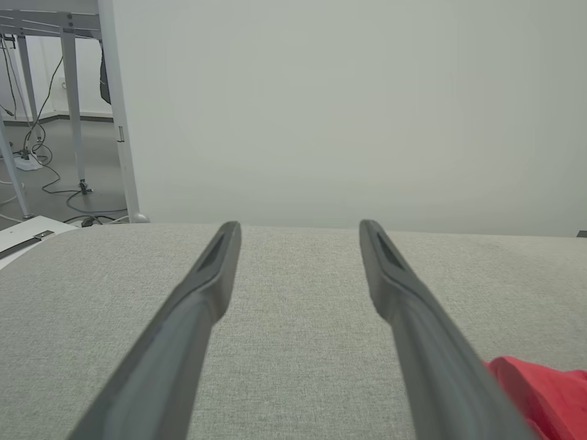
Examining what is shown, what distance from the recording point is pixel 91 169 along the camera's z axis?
159.8cm

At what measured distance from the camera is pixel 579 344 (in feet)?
0.946

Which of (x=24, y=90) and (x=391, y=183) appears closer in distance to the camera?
(x=391, y=183)

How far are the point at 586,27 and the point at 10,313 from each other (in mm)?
967

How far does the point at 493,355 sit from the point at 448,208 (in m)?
0.453

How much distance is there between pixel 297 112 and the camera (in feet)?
1.807

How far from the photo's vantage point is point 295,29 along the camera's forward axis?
0.493 m

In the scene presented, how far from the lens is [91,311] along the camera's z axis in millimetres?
284

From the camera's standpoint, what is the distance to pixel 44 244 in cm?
39.4

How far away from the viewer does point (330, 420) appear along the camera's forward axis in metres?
0.215

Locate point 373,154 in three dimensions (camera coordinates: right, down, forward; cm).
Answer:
(15.9, -13.1, 59.8)

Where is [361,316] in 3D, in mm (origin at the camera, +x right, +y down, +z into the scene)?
(66, 95, 298)

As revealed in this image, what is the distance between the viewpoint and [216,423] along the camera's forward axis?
206 millimetres

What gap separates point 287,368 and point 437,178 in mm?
537

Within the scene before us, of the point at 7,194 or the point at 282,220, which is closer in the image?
the point at 282,220

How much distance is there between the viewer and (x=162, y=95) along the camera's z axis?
1.700 ft

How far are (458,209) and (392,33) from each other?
1.293 feet

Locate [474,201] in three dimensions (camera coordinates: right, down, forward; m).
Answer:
(0.403, -0.040, 0.666)

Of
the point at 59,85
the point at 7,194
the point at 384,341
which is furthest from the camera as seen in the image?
the point at 59,85

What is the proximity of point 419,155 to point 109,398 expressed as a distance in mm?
645

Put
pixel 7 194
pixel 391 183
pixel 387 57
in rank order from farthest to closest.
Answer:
pixel 7 194
pixel 391 183
pixel 387 57

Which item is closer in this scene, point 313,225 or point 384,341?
point 384,341

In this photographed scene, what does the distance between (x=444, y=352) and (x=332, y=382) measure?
0.655 ft
